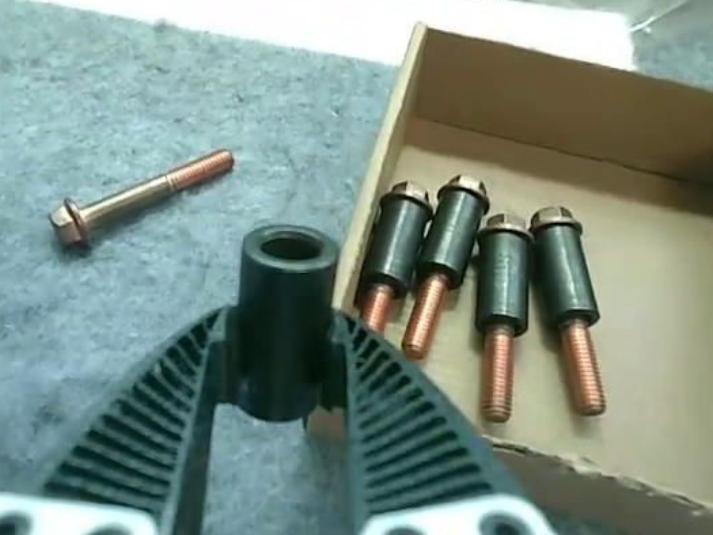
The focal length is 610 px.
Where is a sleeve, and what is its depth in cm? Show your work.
Location: (287, 318)
Edges: (276, 422), (291, 225)
Span in the image = sqrt((291 - 276)**2 + (422 - 225)**2) = 198 px
Actual span ~ 4.0 cm
Distance from the camera = focal length * actual span / span in the image = 610 * 4.0 / 198 = 12.3 cm
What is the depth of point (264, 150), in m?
0.268
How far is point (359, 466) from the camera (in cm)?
8.6
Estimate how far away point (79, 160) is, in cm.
26.0
